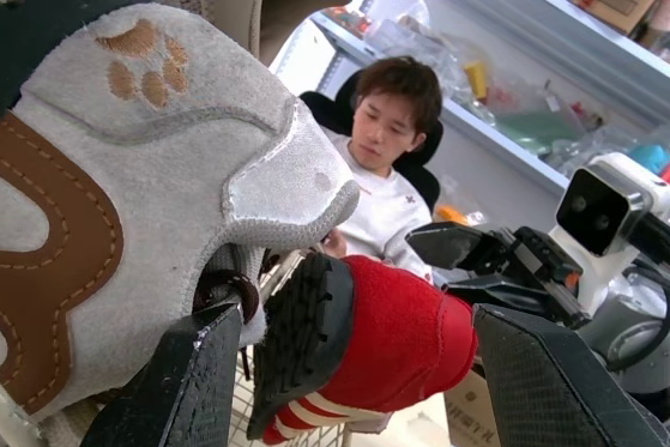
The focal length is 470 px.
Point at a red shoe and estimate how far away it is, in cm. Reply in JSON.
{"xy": [363, 342], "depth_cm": 15.4}
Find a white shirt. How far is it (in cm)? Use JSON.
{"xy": [392, 209], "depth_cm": 120.2}
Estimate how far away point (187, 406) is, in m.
0.071
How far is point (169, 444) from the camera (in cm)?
6.1
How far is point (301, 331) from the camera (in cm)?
16.2
